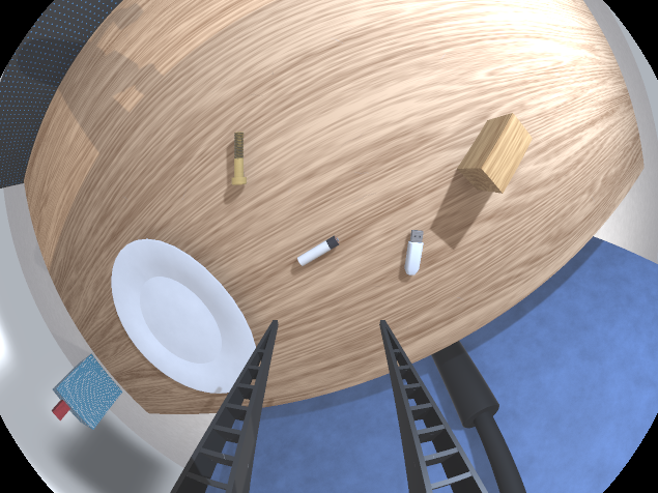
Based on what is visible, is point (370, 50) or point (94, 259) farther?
point (94, 259)

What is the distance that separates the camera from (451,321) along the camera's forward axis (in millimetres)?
257

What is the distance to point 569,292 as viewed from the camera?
1.353 feet

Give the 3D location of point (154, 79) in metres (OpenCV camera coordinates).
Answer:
(-0.221, -0.213, 0.176)

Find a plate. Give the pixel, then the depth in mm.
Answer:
(180, 316), 264 mm

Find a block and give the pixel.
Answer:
[495,153]

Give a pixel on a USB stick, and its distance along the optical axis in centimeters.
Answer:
(413, 252), 22.2 centimeters

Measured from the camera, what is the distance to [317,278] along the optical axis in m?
0.24

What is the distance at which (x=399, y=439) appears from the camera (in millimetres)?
393

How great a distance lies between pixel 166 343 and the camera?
0.28m

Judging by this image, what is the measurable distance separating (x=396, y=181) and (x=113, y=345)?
0.62 m

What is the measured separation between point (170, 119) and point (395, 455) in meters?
0.73

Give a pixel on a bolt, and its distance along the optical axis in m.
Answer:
(238, 160), 0.198 m

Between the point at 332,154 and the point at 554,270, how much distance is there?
0.37m

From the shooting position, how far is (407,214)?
0.725 ft

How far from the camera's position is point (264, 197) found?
22.0 cm

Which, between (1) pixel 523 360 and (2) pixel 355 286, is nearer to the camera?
(2) pixel 355 286

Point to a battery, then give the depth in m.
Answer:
(318,251), 0.224 m

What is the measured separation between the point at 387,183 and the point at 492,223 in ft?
0.45

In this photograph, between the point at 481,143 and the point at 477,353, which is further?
the point at 477,353

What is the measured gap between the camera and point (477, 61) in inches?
6.45

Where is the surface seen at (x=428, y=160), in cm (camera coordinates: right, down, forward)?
(9.9, -8.6, 20.4)
